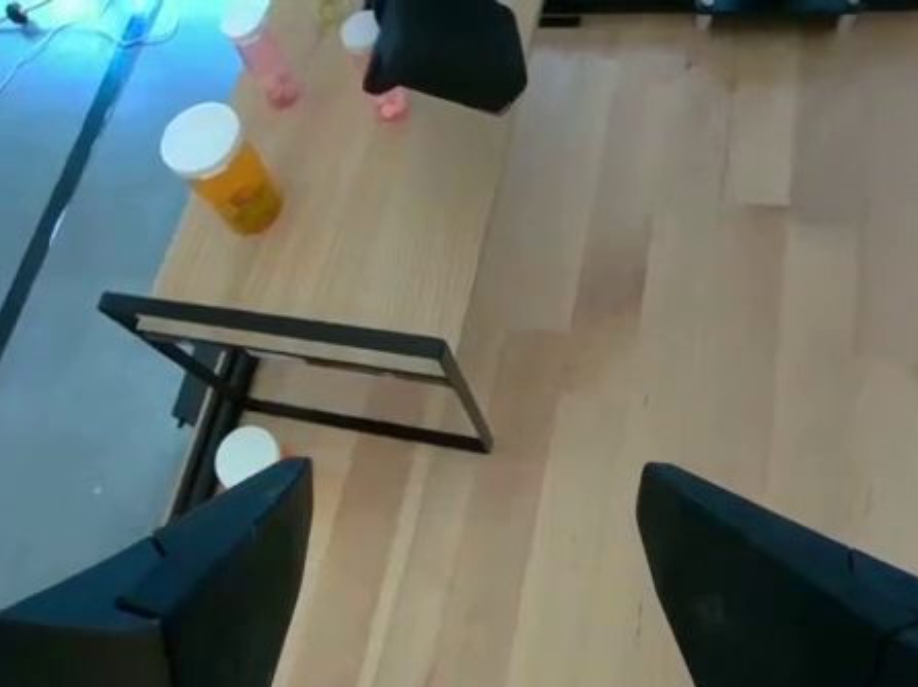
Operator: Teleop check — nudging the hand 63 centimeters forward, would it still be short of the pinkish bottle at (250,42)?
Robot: no
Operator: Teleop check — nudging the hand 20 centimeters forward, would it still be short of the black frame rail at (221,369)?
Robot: yes
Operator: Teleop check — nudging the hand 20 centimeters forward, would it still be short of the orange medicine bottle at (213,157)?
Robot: yes
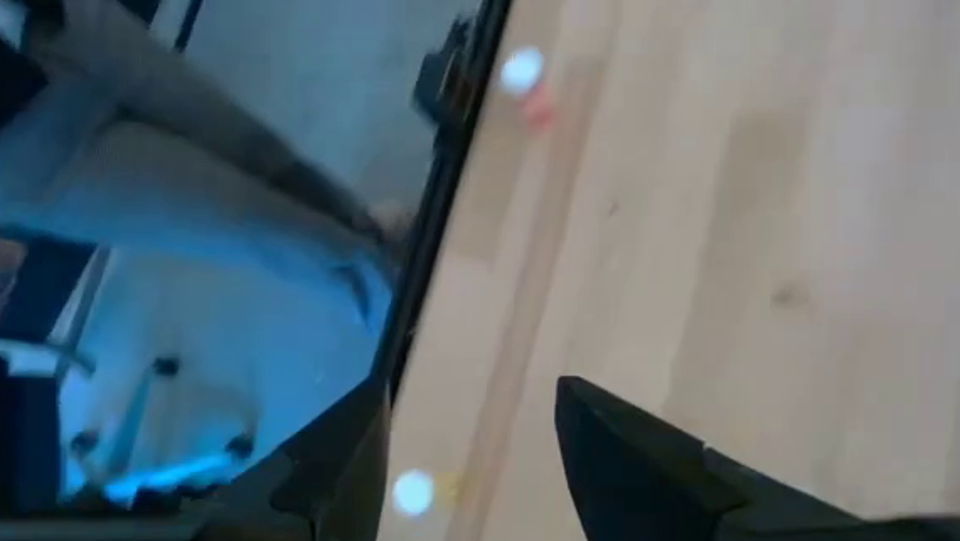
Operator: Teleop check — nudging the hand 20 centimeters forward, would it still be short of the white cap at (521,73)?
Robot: yes
